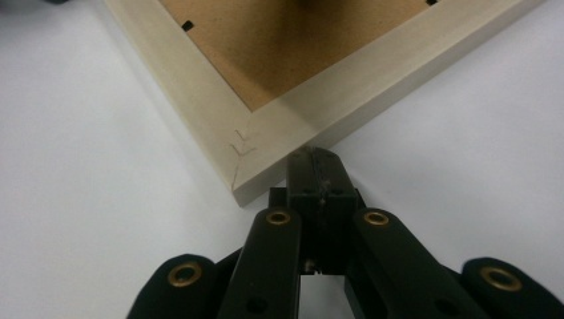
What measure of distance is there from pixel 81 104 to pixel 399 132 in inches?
6.95

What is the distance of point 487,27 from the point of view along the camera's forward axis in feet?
0.50

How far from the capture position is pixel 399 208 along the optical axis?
0.12 m

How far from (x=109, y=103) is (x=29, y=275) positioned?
95mm

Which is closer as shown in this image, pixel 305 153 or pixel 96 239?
pixel 305 153

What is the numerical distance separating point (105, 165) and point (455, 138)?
17.9cm

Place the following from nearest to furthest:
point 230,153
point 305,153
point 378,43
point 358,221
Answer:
point 358,221
point 305,153
point 230,153
point 378,43

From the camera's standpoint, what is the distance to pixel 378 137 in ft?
0.45

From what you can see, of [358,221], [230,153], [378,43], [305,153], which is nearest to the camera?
[358,221]

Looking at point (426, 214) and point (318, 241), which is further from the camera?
point (426, 214)

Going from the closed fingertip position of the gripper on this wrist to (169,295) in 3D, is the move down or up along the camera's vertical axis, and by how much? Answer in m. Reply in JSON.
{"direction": "down", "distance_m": 0.018}

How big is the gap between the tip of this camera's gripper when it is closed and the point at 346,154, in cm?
3.2

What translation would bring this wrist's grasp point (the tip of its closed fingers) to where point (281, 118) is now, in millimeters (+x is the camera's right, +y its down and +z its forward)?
(-9, -26, 27)

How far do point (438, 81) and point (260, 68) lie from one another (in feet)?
0.32

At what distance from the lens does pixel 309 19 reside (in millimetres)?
184

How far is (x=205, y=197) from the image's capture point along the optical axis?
5.26 inches

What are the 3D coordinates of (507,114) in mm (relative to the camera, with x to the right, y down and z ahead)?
(117, -23, 149)

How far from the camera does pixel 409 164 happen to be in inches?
5.26

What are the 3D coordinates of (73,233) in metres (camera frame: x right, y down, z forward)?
(-0.102, 0.036, 0.141)

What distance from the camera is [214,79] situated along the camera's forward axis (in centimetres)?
16.4

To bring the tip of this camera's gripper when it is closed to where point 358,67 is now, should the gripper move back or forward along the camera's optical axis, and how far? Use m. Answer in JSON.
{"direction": "forward", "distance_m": 0.042}

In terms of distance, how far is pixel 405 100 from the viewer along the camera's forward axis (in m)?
0.15

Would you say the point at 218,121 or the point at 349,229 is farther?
the point at 218,121

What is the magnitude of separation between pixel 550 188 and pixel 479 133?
3.8cm

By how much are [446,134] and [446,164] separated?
16 mm

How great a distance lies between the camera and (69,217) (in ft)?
0.47

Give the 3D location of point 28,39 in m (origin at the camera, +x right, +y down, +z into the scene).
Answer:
(-0.161, -0.077, 0.183)
